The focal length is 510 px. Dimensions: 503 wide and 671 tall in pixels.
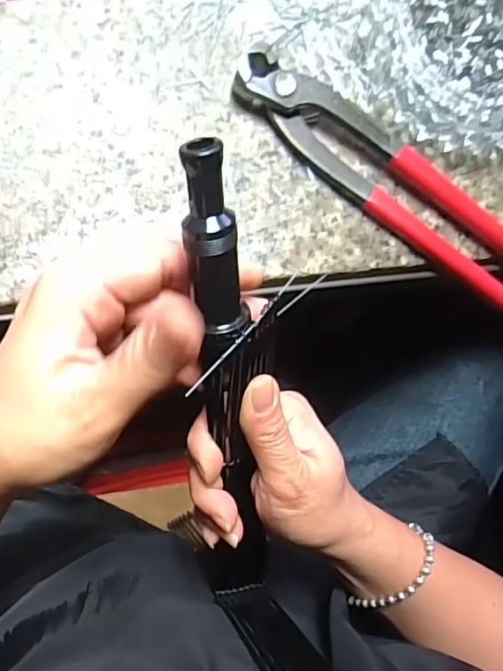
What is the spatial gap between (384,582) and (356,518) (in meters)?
0.046

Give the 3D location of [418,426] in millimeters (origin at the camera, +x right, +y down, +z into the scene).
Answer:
(141, 86, 464)

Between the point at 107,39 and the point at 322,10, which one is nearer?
the point at 107,39

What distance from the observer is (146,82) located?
12.19 inches

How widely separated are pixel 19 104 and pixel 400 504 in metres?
0.392

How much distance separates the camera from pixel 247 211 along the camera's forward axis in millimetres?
312

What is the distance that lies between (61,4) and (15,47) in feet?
0.109

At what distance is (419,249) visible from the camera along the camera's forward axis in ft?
1.084

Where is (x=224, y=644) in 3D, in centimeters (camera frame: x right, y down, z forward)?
(-1.4, 18.2, 26.9)

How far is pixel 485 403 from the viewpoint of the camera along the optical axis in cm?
46.4

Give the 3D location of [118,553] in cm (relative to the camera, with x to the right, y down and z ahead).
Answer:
(-9.3, 15.4, 32.8)

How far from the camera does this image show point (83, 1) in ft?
1.013

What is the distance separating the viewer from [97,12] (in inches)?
12.19

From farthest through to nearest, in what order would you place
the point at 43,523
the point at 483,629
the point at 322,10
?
the point at 43,523 → the point at 322,10 → the point at 483,629

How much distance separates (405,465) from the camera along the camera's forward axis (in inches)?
17.54

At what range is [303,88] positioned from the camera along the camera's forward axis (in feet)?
1.024

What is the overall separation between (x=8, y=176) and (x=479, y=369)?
39.3cm

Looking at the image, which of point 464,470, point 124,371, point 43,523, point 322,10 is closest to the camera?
point 124,371

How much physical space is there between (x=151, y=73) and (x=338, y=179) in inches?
4.50

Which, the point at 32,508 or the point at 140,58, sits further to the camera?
the point at 32,508

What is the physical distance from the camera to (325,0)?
1.120ft

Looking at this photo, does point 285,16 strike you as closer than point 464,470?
Yes

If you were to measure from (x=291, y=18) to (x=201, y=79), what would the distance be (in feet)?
0.193
